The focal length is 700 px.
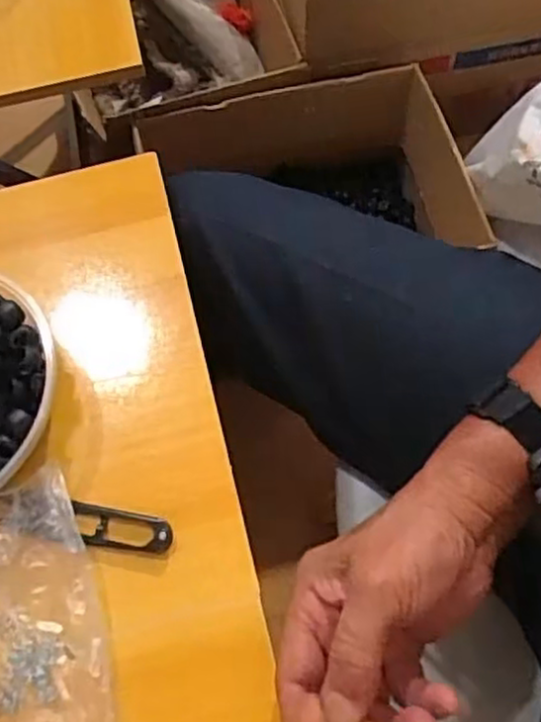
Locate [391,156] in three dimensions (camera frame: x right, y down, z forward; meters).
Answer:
(0.165, -0.281, 0.941)

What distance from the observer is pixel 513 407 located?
37.5 centimetres

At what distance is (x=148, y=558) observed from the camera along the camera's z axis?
41.3 cm

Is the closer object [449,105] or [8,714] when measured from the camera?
[8,714]

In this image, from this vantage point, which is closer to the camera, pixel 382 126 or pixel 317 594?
pixel 317 594

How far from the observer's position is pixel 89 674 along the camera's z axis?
15.55 inches

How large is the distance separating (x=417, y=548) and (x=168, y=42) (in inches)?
31.64

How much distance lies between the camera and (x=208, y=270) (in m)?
0.471

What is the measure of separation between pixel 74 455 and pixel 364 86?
0.620 m

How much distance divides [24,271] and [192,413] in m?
0.154

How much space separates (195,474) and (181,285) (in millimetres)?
122

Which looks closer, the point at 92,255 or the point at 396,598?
the point at 396,598

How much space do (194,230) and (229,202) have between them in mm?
46

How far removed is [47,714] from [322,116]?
0.712m

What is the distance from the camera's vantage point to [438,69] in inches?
35.30

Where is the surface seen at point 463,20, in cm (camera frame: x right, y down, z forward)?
(24.0, -42.1, 82.7)

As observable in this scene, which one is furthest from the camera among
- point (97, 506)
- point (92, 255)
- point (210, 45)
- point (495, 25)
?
point (210, 45)

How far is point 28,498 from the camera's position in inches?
16.30

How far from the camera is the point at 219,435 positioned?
43.1cm

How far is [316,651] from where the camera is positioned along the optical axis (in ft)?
1.216

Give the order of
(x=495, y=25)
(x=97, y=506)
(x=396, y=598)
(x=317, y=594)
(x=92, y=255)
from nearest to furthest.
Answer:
(x=396, y=598), (x=317, y=594), (x=97, y=506), (x=92, y=255), (x=495, y=25)

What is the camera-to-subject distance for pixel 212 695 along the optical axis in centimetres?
39.7

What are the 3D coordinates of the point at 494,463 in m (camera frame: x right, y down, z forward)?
(0.109, 0.047, 0.369)
